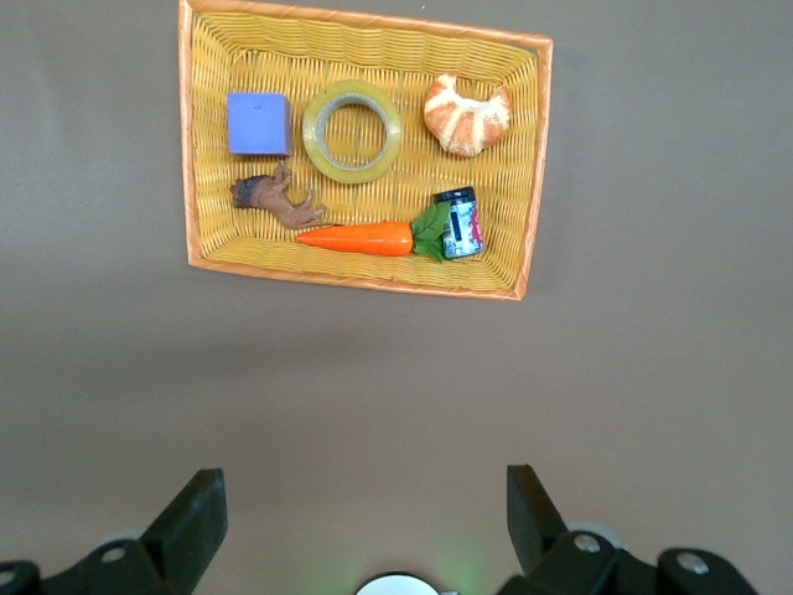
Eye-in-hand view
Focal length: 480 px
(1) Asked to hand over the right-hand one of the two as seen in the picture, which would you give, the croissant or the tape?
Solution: The croissant
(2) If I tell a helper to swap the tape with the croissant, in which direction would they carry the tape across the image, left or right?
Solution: Right
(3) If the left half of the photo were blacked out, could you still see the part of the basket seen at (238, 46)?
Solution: No
